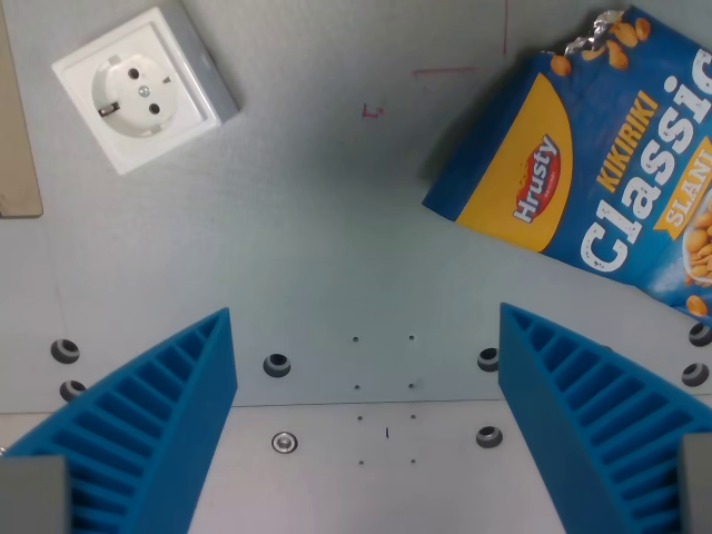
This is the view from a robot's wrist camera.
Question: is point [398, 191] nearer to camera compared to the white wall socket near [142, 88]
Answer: No.

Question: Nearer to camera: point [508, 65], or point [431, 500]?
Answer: point [508, 65]

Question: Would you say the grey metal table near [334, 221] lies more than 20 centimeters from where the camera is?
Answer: Yes.

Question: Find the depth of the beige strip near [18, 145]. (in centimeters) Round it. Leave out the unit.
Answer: 38

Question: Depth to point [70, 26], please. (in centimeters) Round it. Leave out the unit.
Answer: 36

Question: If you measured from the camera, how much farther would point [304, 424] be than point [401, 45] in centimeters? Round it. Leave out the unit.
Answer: 10

